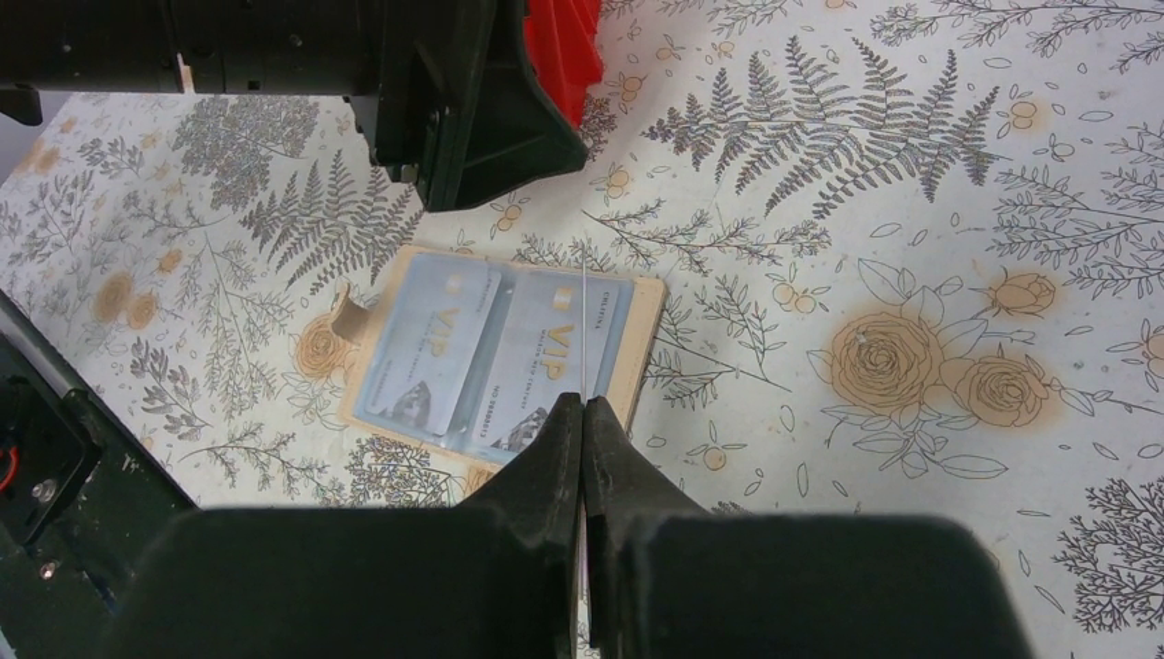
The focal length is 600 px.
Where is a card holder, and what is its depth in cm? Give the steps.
Location: (467, 339)
Edge pixels: (476, 465), (504, 261)
Span in pixels = sqrt((504 - 476)**2 + (465 - 261)**2) = 206 px
Actual span ~ 10.3 cm
Distance = focal length * actual span / span in pixels = 600 * 10.3 / 206 = 30.0 cm
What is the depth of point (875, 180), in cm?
26.1
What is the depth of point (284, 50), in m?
0.19
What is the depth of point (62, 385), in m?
0.41
